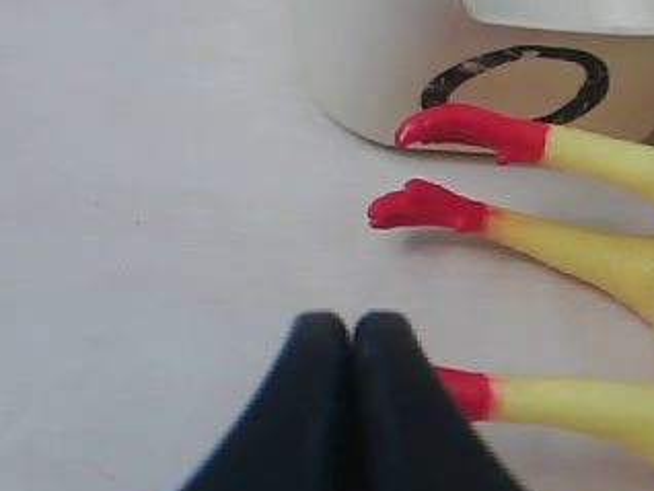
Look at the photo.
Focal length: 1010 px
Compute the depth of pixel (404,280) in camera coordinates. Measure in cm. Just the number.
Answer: 37.3
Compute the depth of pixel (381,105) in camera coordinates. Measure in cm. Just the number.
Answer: 36.8
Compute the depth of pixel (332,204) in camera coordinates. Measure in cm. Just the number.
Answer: 38.3
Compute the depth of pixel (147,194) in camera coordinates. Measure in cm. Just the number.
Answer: 37.3
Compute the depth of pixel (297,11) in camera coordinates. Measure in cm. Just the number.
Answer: 38.7
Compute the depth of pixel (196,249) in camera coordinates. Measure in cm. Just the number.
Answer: 36.6
